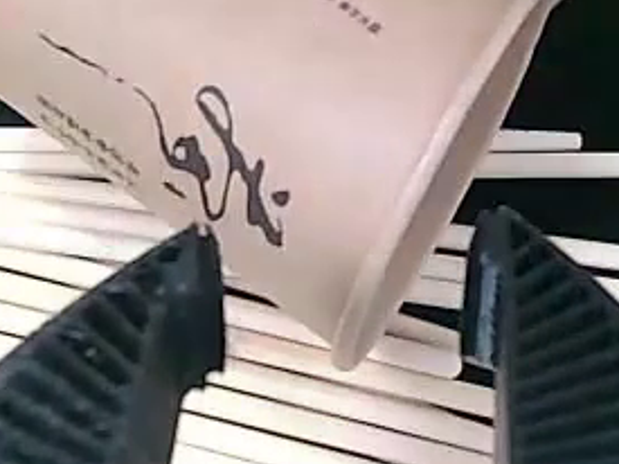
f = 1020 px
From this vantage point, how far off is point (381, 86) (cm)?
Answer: 14.7 centimetres
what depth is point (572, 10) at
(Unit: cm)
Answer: 23.9 centimetres
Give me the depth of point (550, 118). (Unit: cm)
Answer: 23.2 centimetres
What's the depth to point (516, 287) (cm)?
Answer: 12.2 centimetres
